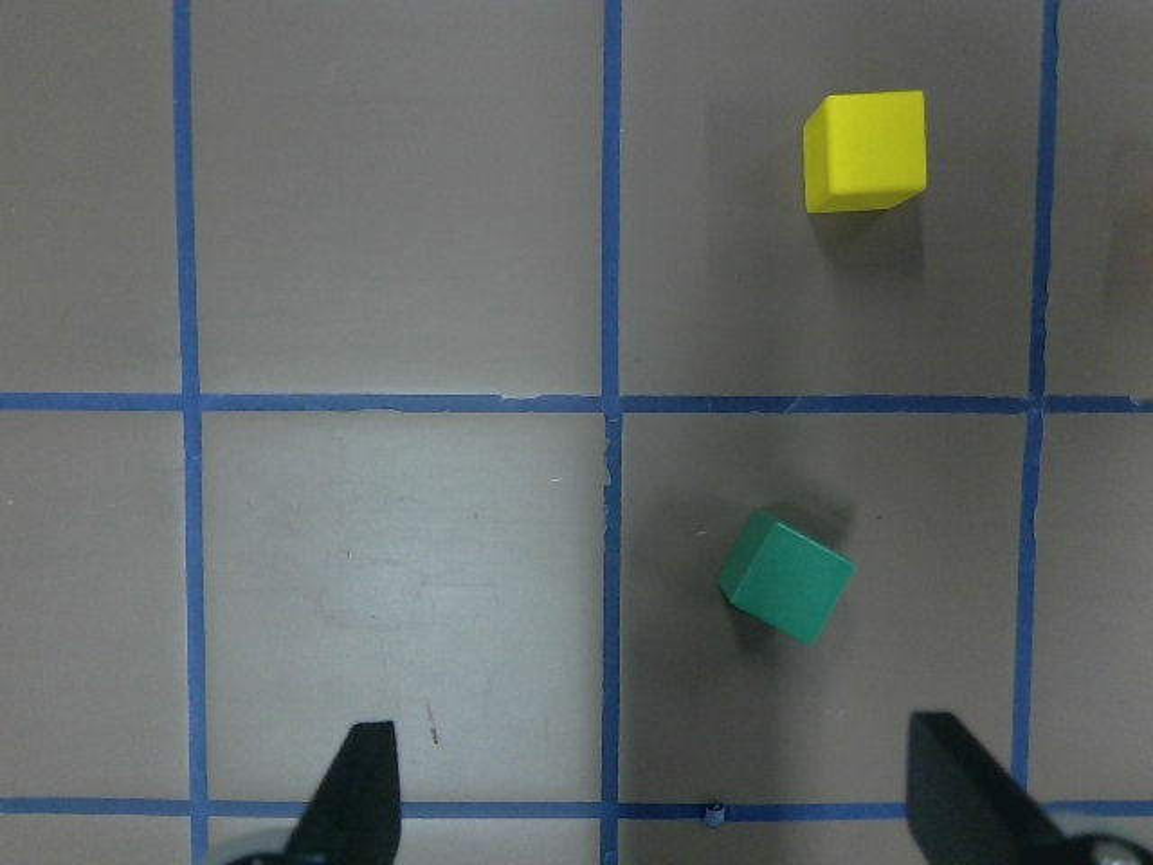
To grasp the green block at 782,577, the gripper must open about 6.1 cm.
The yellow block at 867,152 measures 6.2 cm across.
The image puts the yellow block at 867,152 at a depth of 41.8 cm.
